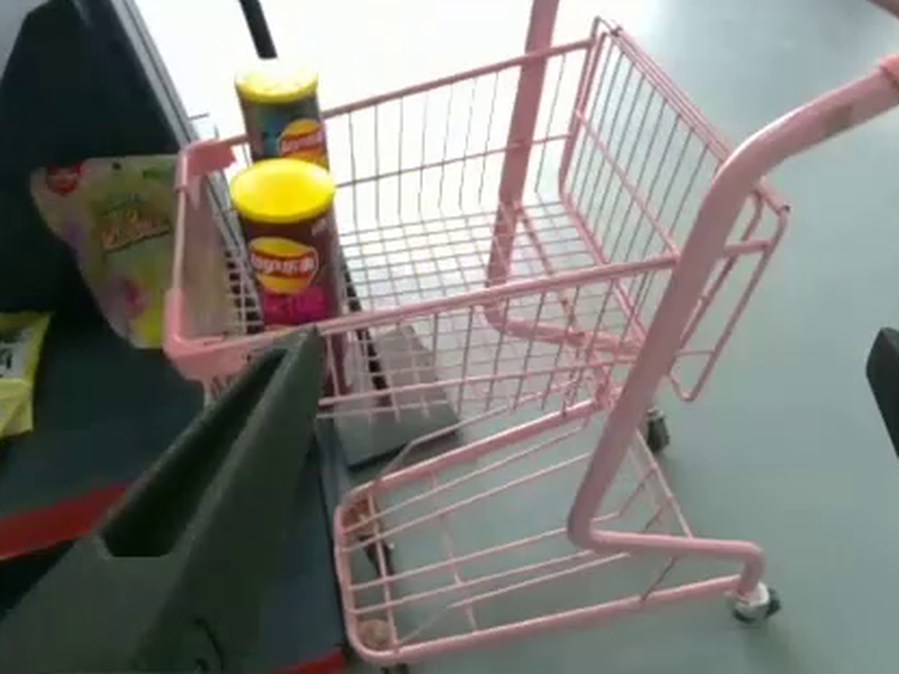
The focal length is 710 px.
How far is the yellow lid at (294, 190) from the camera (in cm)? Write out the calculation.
Real size ~ 6.7 cm
Opposite edges: (230, 190), (334, 190)
Size in pixels = 334 - 230 = 104 px
Depth = focal length * real size / size in pixels = 710 * 6.7 / 104 = 45.7 cm
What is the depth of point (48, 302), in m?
0.834
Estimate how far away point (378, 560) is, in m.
1.107
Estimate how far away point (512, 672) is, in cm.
106.3
